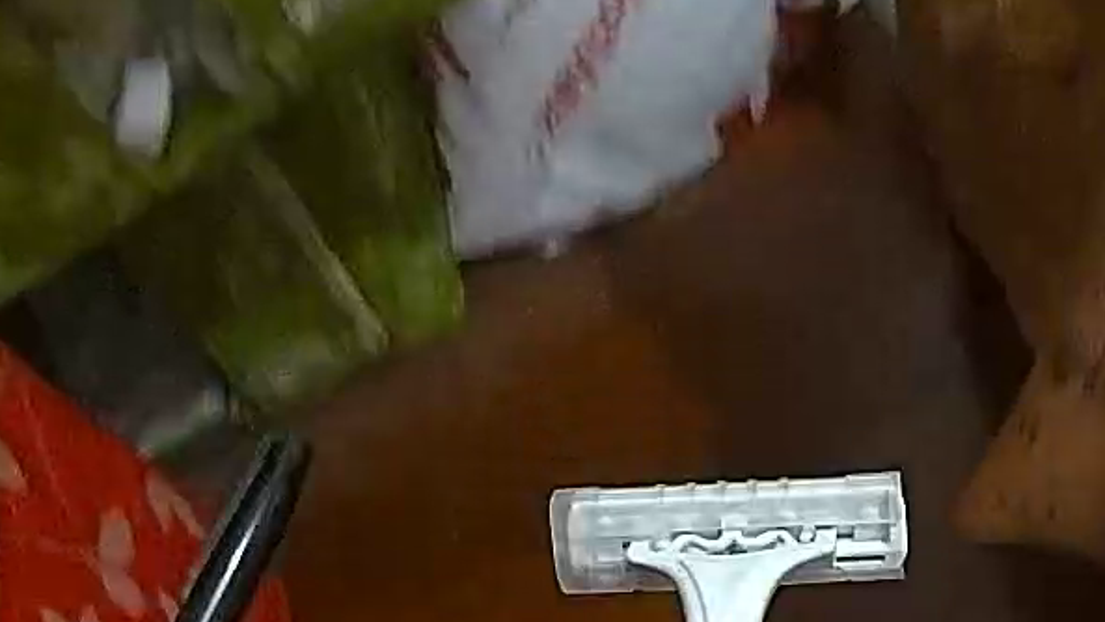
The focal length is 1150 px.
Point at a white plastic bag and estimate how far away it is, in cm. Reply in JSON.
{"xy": [593, 82], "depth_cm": 82.1}
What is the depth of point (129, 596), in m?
0.583
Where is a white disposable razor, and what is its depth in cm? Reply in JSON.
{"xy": [727, 544], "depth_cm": 13.4}
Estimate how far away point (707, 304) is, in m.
0.845
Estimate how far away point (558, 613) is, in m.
0.753
